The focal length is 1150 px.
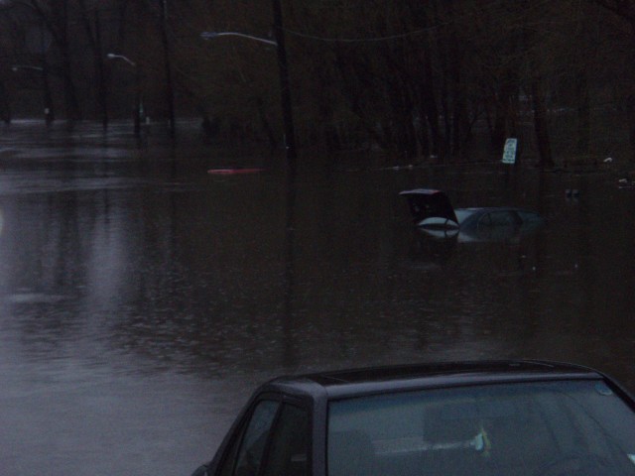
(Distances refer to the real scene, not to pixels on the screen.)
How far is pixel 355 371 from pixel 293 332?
30.0ft

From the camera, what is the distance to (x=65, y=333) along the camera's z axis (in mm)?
13289

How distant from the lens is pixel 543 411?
3.80m

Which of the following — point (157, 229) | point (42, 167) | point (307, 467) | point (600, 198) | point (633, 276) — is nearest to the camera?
point (307, 467)

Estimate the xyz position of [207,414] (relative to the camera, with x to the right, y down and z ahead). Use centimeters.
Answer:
(-91, 146, 949)

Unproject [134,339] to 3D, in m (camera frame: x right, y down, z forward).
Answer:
(-2.06, 1.15, 12.91)

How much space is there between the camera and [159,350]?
12.3 m

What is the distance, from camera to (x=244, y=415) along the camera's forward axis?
14.6 ft

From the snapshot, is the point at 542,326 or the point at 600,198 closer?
the point at 542,326

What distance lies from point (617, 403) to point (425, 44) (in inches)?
1653

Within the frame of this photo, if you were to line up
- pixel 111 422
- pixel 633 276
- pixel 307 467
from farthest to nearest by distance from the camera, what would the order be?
pixel 633 276
pixel 111 422
pixel 307 467

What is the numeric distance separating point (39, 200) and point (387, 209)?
9.99m

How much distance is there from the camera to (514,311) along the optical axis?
14.6m

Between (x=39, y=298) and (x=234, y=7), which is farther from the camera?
(x=234, y=7)

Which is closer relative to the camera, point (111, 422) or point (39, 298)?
point (111, 422)

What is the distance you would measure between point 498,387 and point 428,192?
800 inches

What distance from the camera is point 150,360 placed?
38.8 feet

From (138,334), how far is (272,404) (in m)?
9.22

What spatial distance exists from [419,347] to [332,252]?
8.51m

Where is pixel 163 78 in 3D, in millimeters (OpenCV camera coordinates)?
(-10642, -10984, 79000)

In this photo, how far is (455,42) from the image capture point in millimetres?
43969

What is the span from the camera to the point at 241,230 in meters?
24.3

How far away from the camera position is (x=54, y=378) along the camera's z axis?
10961 mm
